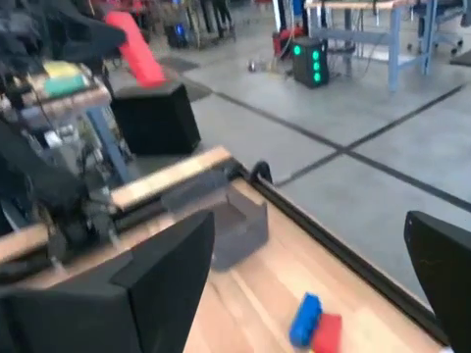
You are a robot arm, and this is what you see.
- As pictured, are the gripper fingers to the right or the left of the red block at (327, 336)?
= left
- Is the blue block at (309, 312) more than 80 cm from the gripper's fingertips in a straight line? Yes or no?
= no
